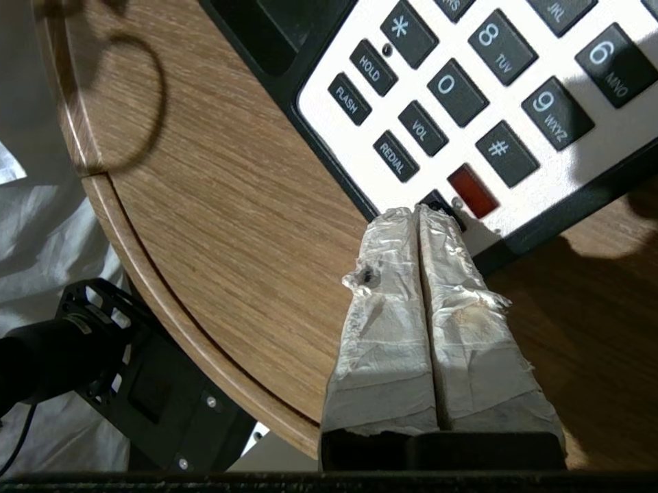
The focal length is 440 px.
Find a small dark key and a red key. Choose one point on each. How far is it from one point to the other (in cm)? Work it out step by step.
Small dark key: at (440, 201), depth ≈ 12.8 cm
Red key: at (472, 191), depth ≈ 12.1 cm
Difference in the image plane ≈ 0.8 cm
Depth difference = 12.8 − 12.1 = 0.7 cm
Distance = √(difference in the image plane² + depth difference²) = √(0.8² + 0.7²) = 1.1 cm
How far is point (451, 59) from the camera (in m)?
0.108
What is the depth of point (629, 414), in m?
0.152
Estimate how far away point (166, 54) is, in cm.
20.6
